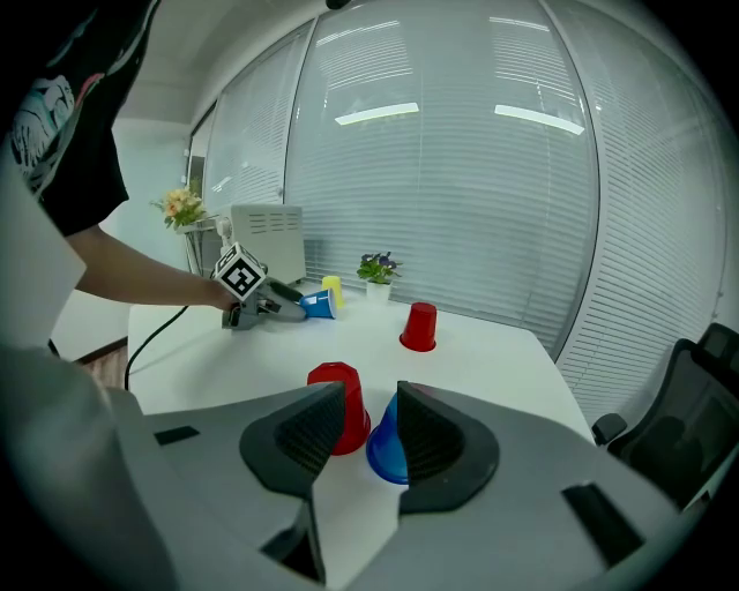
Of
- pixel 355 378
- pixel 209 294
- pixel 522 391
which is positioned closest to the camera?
pixel 355 378

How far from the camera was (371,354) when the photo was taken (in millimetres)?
294

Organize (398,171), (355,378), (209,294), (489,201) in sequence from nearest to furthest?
(355,378), (209,294), (489,201), (398,171)

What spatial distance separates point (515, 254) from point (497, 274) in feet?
0.244

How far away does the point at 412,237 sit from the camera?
1.618 ft

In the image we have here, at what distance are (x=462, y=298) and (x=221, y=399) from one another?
578 millimetres

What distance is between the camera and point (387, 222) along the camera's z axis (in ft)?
1.678

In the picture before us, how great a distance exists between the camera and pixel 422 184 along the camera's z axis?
437mm

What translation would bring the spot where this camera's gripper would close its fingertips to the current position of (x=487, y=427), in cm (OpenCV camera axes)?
(5.2, -0.2, -5.6)

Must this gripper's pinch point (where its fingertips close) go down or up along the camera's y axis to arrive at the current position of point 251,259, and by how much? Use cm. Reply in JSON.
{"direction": "up", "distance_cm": 11.8}

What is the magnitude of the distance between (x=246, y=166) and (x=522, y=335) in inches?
53.87

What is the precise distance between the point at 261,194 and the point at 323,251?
46.9cm

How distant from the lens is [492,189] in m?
0.364

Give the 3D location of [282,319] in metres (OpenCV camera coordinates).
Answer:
(-0.209, 0.056, 0.383)

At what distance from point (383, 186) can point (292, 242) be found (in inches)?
13.35

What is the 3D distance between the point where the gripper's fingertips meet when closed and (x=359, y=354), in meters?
0.193

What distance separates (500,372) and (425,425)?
0.273 metres

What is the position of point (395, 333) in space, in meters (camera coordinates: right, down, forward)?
(0.052, 0.080, 0.365)

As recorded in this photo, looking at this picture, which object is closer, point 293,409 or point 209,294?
point 293,409

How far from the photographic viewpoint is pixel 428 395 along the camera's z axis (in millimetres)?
88

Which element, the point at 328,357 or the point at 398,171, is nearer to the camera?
the point at 328,357

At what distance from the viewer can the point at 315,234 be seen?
2.085 ft

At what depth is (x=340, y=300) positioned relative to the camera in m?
0.470

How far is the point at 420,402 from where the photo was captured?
8.2 centimetres

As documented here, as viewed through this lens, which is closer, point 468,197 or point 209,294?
point 209,294

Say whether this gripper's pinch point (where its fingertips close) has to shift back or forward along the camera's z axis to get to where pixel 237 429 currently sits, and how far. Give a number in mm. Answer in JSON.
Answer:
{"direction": "back", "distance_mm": 66}

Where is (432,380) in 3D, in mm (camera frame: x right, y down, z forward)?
(93, 129, 241)
